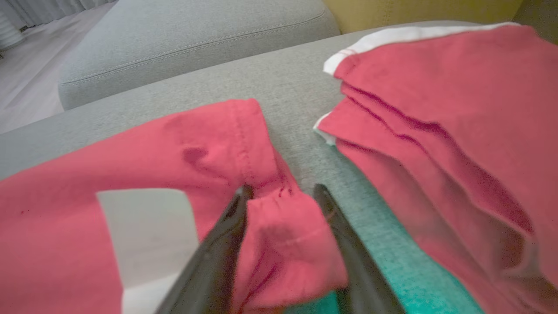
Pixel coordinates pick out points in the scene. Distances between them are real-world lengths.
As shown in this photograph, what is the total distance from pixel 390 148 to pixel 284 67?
14.7 cm

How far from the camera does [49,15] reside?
235.2 cm

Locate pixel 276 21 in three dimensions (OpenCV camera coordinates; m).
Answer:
(-0.005, -0.263, 0.364)

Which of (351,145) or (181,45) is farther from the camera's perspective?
(181,45)

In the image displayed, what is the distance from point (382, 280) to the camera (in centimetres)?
6.2

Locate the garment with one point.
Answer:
(283, 236)

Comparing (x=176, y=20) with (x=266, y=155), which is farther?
(x=176, y=20)

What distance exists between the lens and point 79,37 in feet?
5.573

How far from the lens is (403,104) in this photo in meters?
0.083

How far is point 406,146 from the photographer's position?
75 millimetres

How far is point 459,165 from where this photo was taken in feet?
0.221

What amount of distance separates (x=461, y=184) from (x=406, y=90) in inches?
1.74

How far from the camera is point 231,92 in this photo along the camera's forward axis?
16.9cm

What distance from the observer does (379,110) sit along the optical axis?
0.288 feet

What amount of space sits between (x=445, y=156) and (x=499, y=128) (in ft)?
0.078

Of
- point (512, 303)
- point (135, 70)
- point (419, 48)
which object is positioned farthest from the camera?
point (135, 70)

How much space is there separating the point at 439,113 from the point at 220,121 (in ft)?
0.321

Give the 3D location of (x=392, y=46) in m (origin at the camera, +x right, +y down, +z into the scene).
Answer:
(0.058, -0.066, 0.109)
